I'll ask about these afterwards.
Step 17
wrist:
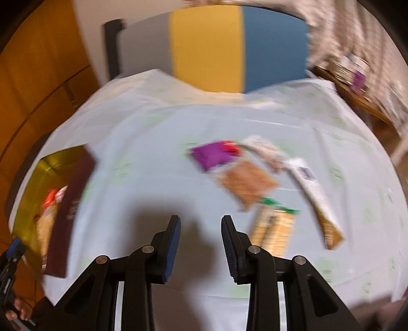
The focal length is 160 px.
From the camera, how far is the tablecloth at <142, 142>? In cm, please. 29.7
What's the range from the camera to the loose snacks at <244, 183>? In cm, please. 21.7
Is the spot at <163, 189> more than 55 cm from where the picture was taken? nope
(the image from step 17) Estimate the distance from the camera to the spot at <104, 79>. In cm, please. 104.2
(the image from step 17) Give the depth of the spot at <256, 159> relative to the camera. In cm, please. 26.2
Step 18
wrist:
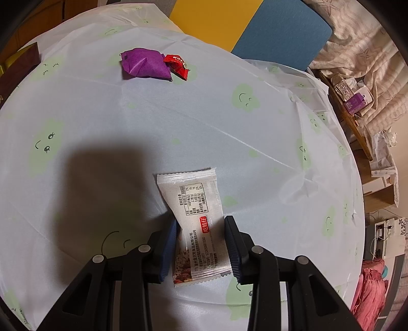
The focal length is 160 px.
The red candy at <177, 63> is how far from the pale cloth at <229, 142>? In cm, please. 11.9
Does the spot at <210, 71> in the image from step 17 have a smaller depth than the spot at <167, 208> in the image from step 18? nope
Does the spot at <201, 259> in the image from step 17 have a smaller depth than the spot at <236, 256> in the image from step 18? nope
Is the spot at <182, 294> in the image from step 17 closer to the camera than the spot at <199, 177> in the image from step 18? nope
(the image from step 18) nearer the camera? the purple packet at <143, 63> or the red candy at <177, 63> purple packet
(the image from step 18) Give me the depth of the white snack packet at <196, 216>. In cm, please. 11.2
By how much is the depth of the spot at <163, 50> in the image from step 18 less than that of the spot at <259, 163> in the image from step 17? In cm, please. 7.6
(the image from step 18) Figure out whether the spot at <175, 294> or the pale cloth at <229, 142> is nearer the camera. spot at <175, 294>
